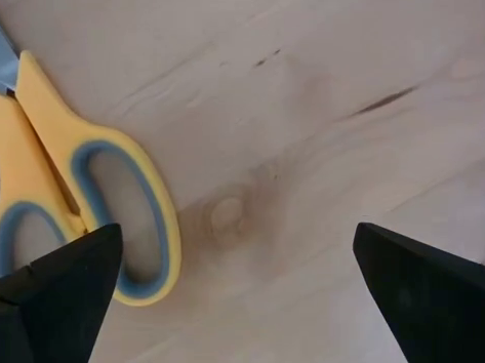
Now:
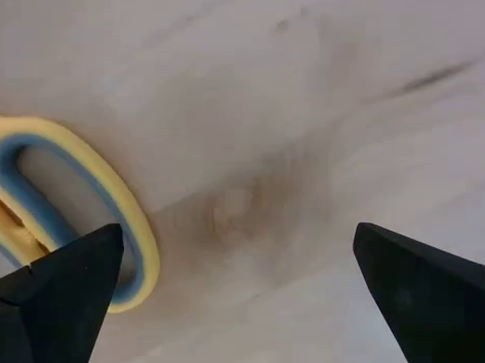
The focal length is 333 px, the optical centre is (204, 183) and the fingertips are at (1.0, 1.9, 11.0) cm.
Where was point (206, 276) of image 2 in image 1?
[209, 275]
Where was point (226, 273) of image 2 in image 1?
[225, 272]
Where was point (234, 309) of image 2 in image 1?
[234, 304]
